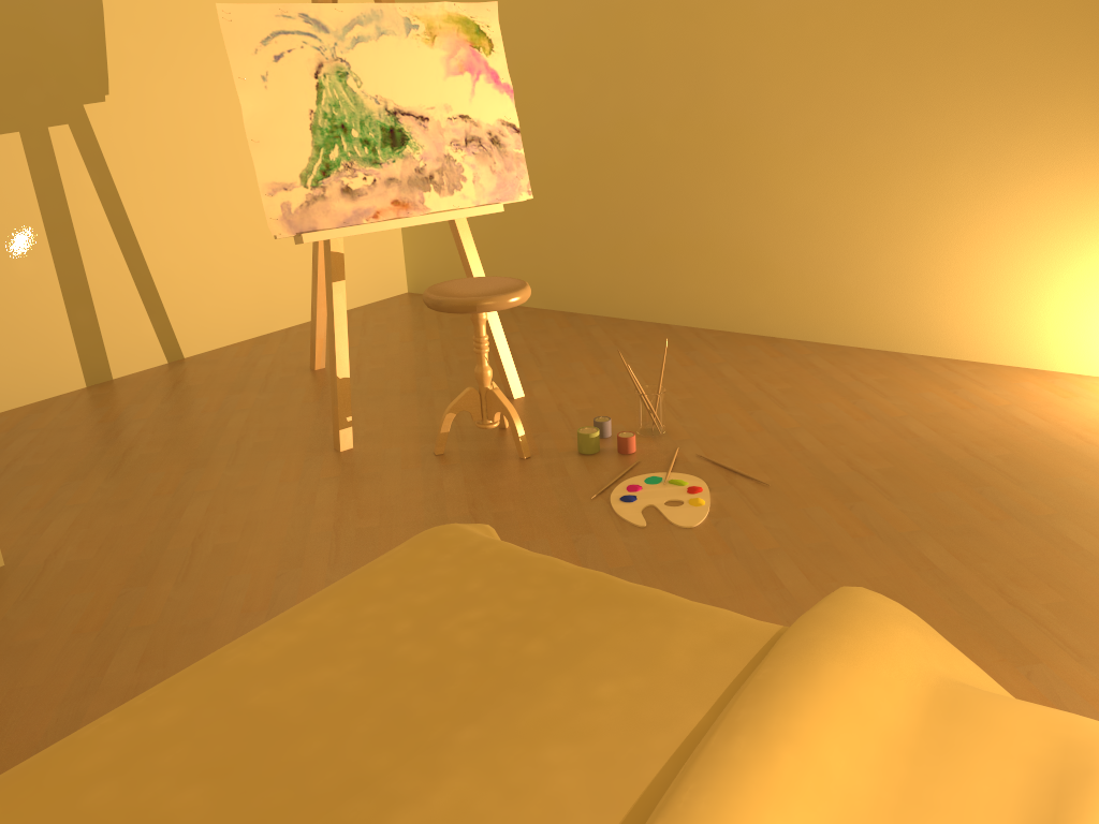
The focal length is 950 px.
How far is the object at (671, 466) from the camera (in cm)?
298.9
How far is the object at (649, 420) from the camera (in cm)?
325.1
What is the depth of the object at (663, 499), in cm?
277.3
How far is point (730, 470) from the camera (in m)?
2.937
